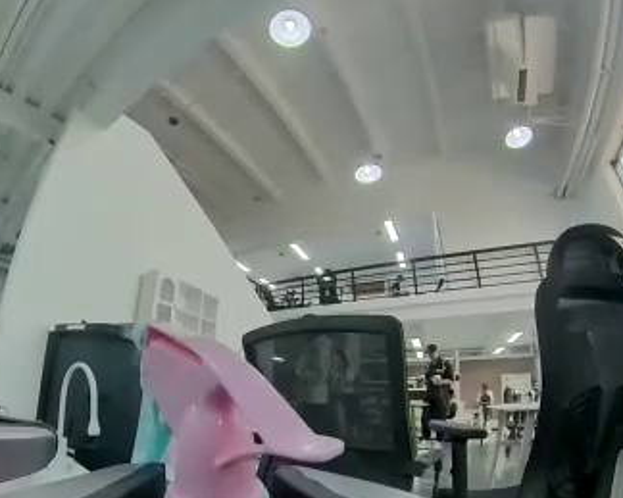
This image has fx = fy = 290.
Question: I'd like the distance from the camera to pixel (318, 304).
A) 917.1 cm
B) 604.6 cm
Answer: B)

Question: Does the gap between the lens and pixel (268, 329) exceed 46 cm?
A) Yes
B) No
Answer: A)

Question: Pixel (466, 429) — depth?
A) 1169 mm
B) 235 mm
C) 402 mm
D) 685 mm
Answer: D)

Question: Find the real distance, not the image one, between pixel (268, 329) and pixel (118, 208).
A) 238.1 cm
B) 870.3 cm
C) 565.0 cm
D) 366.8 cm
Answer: A)

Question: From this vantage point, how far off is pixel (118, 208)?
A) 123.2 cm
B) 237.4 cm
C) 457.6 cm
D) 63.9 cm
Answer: B)

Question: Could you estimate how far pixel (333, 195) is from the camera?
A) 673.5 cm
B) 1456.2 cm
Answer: A)

